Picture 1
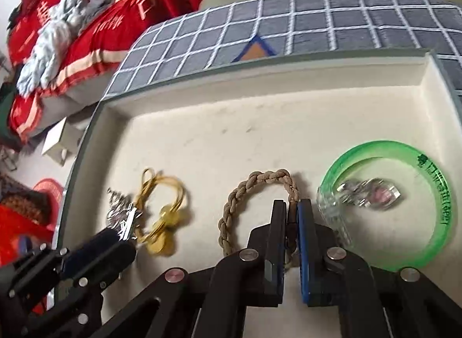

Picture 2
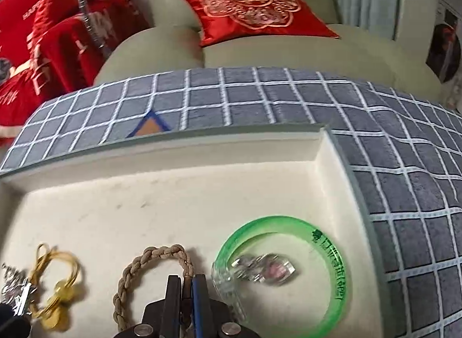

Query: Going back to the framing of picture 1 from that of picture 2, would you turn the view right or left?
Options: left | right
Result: left
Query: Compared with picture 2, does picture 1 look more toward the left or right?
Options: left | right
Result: left
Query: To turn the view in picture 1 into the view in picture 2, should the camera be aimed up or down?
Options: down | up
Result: up
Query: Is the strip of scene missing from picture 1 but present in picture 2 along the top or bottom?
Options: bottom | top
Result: top
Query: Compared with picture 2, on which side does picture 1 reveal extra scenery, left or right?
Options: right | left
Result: left
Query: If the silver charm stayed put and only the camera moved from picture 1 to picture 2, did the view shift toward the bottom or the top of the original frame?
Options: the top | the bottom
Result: the top
